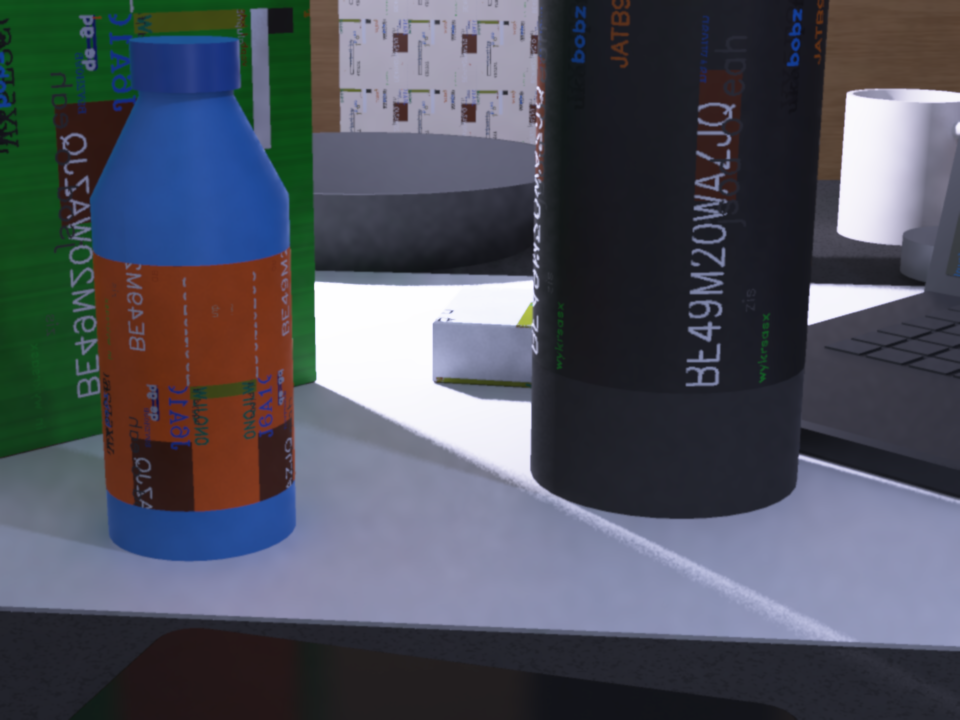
depth to point x=678, y=344 ... 474 mm.
the bottle @ x=193, y=315 z-depth ... 434 mm.
Distance (point x=98, y=451, the bottle @ x=193, y=315) ... 130 mm.
depth to point x=693, y=46 ... 451 mm.
farther item, point x=28, y=331 vs point x=571, y=713 ... Point x=28, y=331.
nearer item, point x=868, y=109 vs point x=98, y=451 ... Point x=98, y=451.
point x=496, y=379 distance to camera ... 623 mm.
